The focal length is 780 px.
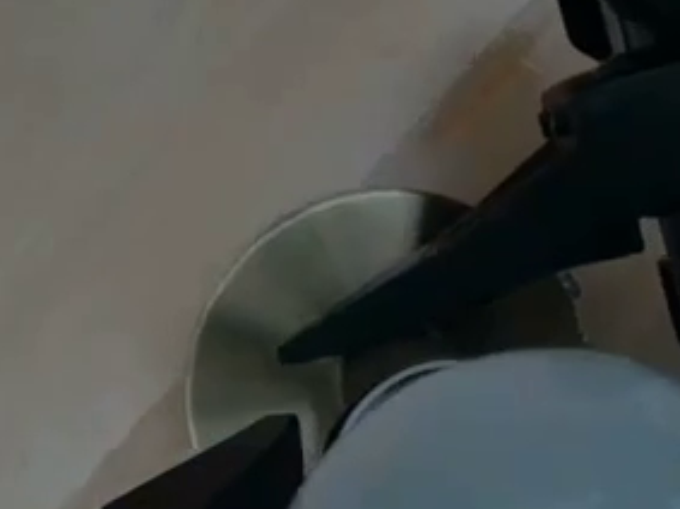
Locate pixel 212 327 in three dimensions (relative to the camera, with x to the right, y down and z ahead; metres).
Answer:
(-0.031, 0.019, 0.200)

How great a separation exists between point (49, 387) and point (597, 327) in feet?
0.468

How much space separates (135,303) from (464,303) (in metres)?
0.093

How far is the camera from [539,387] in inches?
2.68

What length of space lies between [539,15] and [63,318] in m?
0.148

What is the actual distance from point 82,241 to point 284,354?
6.8 cm

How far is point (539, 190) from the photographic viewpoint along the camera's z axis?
13.6 centimetres

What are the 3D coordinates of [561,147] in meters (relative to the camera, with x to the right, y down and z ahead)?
(0.038, -0.018, 0.133)

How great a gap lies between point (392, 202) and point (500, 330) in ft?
0.145

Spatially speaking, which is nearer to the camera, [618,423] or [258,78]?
[618,423]

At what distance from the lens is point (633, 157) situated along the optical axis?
5.01 inches

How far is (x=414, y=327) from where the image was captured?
0.508 feet

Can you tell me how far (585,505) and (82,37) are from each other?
0.184 meters

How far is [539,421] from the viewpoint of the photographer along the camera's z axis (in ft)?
0.213

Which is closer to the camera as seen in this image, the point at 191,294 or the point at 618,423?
the point at 618,423

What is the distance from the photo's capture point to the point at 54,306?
202 millimetres

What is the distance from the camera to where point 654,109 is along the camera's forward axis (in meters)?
0.126

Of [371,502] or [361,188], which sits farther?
[361,188]

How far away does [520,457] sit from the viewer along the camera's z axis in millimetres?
63

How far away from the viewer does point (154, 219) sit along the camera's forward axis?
20.5 cm

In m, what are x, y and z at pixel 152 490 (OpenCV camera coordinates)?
(-0.019, 0.024, 0.080)
